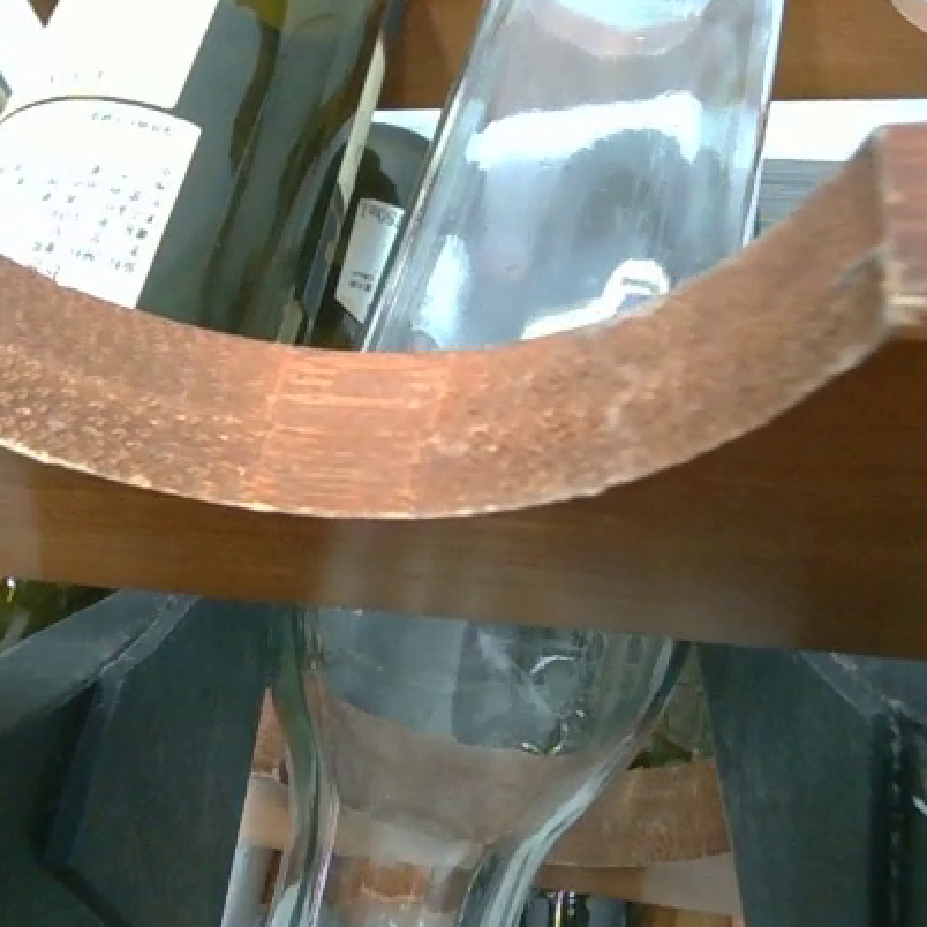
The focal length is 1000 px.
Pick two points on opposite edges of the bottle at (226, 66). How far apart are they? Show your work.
Real size ≈ 6.9 cm
Edge pixels: (54, 14), (372, 111)
Size in the image = sqrt((372 - 54)^2 + (111 - 14)^2) = 332 px
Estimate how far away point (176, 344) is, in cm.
6.9
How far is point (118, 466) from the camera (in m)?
0.063
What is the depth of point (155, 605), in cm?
10.6
